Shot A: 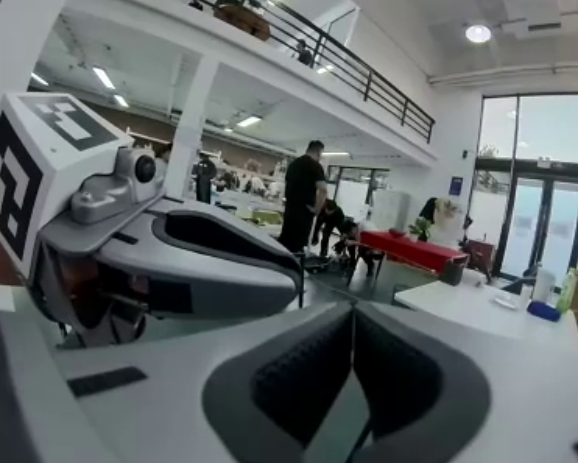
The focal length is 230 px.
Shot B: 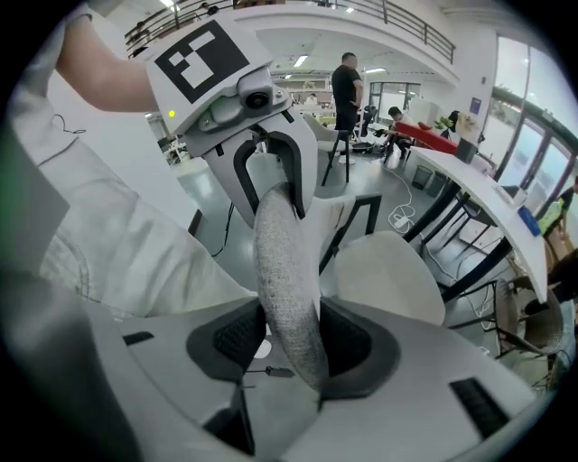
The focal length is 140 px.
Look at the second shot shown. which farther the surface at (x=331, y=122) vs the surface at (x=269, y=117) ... the surface at (x=331, y=122)
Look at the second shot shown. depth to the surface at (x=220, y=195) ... 5.8 ft
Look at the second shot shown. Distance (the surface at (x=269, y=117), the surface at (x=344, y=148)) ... 5.4 ft
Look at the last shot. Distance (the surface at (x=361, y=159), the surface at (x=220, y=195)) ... 7.9 ft
